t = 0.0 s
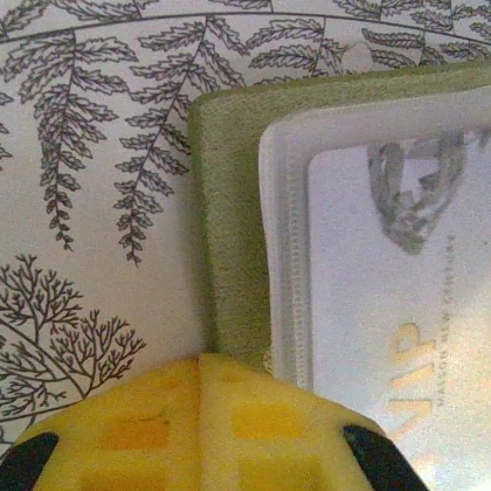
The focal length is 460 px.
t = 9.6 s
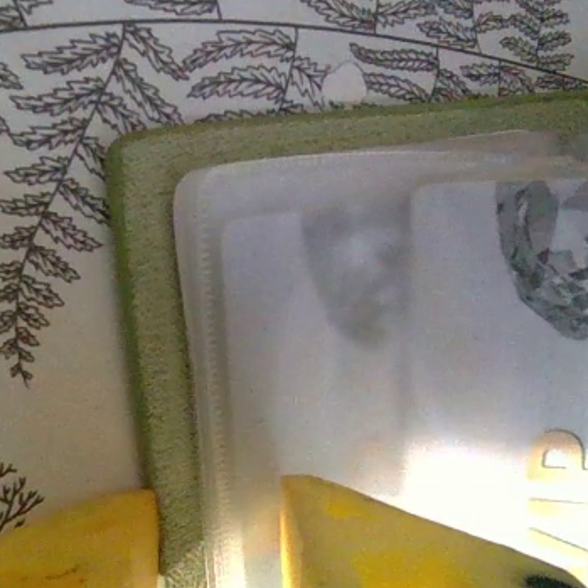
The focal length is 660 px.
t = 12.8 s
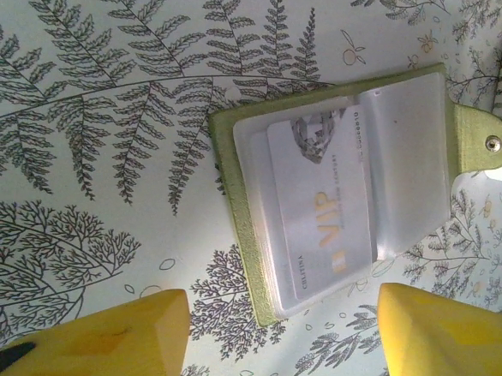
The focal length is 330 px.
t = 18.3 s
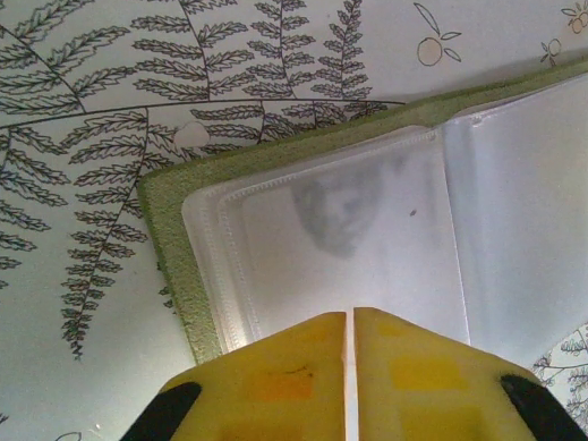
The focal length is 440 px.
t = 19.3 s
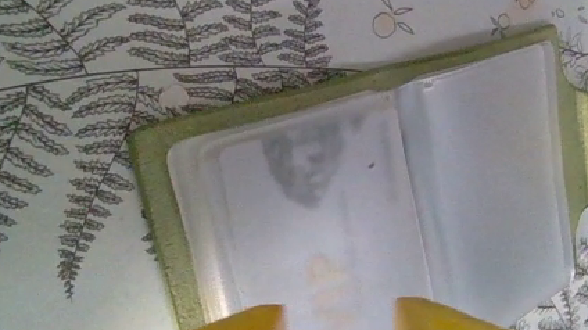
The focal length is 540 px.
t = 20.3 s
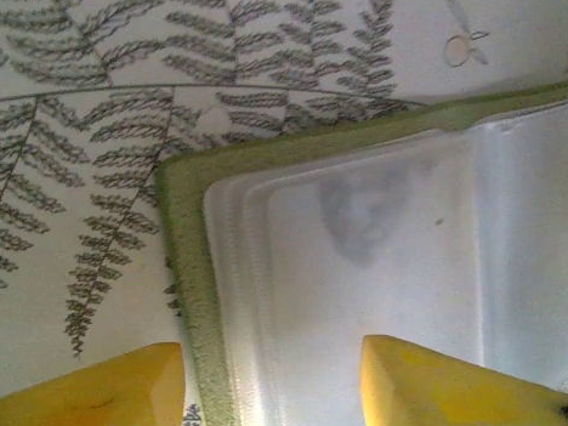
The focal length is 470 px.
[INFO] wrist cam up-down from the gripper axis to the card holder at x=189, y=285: 1.0 cm up.
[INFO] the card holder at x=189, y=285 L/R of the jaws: Left.
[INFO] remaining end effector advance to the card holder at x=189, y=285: 1.1 cm.
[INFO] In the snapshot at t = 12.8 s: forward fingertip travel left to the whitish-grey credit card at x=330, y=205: 7.0 cm.
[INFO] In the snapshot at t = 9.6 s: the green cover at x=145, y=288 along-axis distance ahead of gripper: 0.7 cm.
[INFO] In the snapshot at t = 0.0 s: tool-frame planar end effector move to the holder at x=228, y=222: 0.5 cm to the right; 3.4 cm up.
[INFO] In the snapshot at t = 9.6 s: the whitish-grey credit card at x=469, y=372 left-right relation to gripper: Right.
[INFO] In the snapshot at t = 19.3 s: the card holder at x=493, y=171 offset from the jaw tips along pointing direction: 8.7 cm.
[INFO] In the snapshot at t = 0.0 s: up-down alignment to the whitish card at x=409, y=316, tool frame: 1.5 cm up.
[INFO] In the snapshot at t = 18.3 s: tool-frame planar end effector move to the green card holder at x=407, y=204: 1.5 cm to the right; 1.4 cm up.
